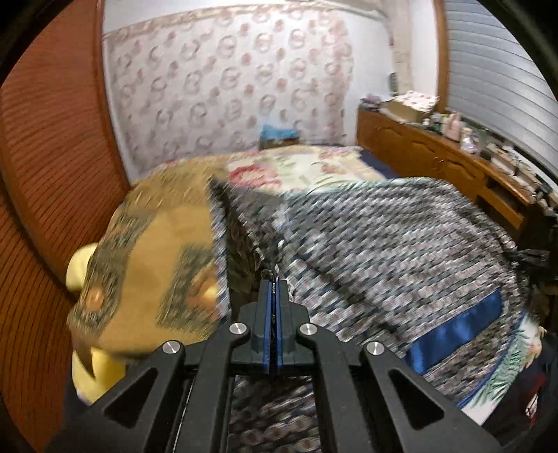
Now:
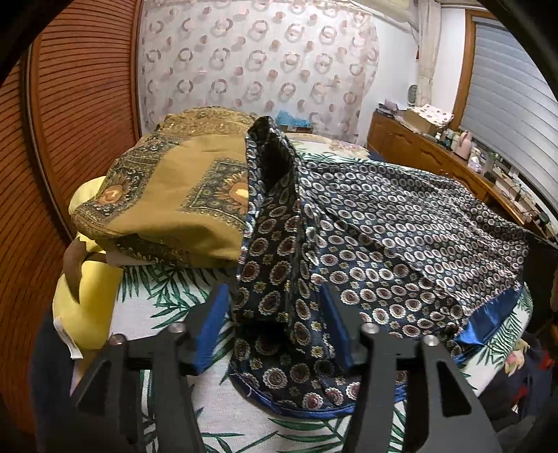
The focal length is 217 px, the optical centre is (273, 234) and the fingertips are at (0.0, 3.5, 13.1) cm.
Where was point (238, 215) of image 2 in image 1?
[209, 325]
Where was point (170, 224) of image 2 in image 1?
[149, 343]
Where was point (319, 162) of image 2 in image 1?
[303, 201]
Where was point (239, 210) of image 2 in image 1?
[210, 318]
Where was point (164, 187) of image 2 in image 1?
[138, 291]
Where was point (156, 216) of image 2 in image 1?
[136, 332]
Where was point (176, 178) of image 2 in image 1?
[148, 278]
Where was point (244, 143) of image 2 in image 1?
[210, 217]
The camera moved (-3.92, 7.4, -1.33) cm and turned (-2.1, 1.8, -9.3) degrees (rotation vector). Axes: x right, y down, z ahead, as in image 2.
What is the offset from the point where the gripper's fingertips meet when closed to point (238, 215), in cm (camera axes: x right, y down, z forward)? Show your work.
In image 1: (209, 325)
Lens distortion: too large to triangulate
Estimated depth ≈ 17.4 cm
Right of the camera = (x - centre x) × depth / focal length = (238 - 273) × 17.4 / 217 = -2.8 cm
Down from the camera = (y - centre y) × depth / focal length = (215 - 234) × 17.4 / 217 = -1.5 cm
Offset = (right, down, depth) - fingertips = (-2.8, -1.5, 17.4) - (0.0, 3.5, 13.1) = (-2.8, -5.0, 4.3) cm
Would the fingertips close on that exact spot? no
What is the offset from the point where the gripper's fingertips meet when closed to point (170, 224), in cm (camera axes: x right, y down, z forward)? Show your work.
In image 1: (149, 343)
Lens distortion: too large to triangulate
Estimated depth ≈ 15.2 cm
Right of the camera ≈ -7.8 cm
Down from the camera ≈ -0.7 cm
Offset = (right, down, depth) - fingertips = (-7.8, -0.7, 15.2) - (0.0, 3.5, 13.1) = (-7.8, -4.2, 2.1) cm
Would the fingertips close on that exact spot? no
